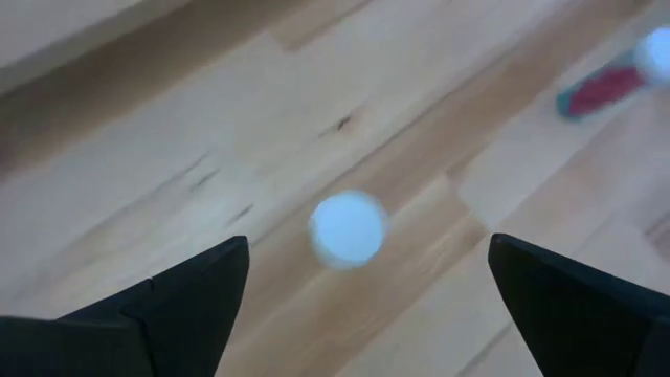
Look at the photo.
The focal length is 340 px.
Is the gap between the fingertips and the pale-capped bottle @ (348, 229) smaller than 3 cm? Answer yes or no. yes
